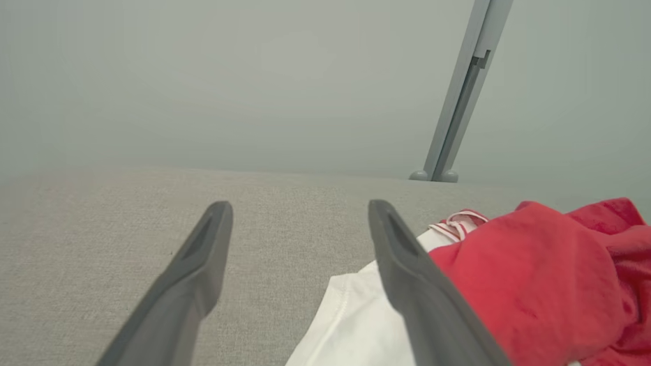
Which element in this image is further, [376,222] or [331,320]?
[331,320]

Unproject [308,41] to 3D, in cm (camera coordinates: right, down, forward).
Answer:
(-3.1, -25.7, 62.1)

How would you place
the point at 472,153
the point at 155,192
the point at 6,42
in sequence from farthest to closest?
the point at 472,153 > the point at 6,42 > the point at 155,192

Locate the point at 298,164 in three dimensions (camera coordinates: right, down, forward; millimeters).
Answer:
(-58, -40, 739)

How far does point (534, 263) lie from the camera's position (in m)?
0.234

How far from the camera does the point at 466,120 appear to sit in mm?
747

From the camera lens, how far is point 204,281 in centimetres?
7.7

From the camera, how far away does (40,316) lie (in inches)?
8.52

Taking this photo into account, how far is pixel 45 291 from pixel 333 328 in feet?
0.692

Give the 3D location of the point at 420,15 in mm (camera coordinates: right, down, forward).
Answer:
(170, -301, 624)

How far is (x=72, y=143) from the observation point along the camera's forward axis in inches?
25.68

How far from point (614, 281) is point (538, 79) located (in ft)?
2.014

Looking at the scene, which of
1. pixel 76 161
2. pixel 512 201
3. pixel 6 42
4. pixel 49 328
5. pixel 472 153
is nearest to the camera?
pixel 49 328

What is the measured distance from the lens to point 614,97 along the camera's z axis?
2.461ft

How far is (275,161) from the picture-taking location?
2.404 ft

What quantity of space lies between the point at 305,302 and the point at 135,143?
0.582 metres

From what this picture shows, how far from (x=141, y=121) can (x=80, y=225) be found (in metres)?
0.404

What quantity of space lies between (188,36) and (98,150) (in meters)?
0.304

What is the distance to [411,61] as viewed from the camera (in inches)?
26.15

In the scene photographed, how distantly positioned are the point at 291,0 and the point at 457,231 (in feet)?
1.556

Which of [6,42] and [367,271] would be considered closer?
[367,271]

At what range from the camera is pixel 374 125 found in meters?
0.720

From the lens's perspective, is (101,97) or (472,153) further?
(472,153)
